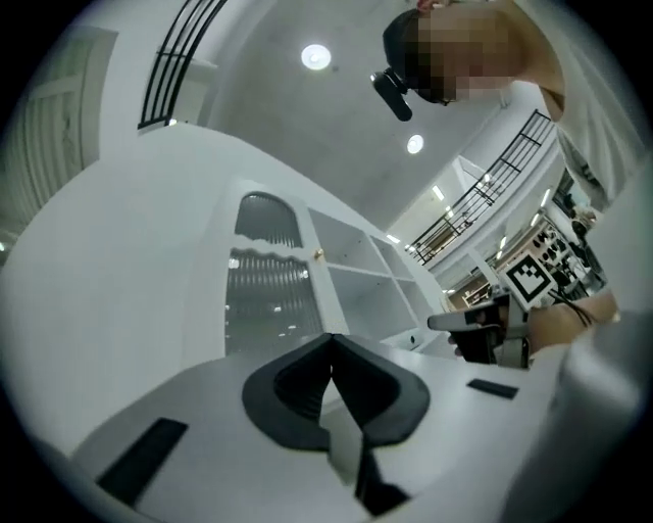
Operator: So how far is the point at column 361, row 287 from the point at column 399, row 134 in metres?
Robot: 5.46 metres.
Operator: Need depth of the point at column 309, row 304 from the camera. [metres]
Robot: 0.32 metres.
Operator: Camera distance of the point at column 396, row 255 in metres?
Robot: 0.97 metres.
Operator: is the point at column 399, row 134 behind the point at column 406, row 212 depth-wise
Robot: No.
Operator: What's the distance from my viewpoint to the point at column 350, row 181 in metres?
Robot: 4.95 metres.
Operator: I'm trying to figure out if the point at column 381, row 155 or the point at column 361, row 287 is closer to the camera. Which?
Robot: The point at column 361, row 287.
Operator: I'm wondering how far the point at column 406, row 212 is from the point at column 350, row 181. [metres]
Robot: 2.90 metres.
